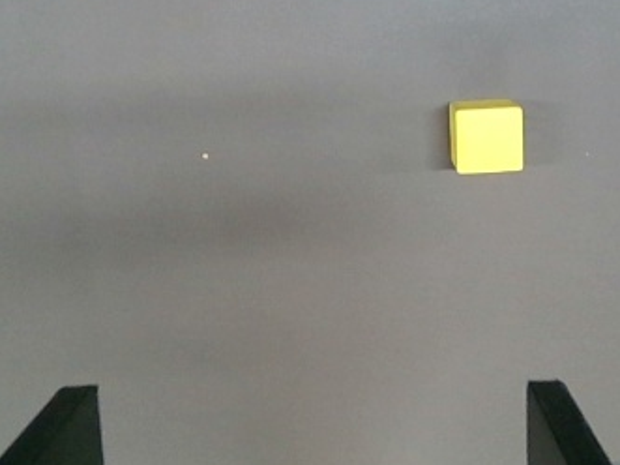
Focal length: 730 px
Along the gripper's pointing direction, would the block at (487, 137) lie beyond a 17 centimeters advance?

Yes.

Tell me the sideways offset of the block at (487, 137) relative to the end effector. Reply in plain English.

Probably 10.7 centimeters right.

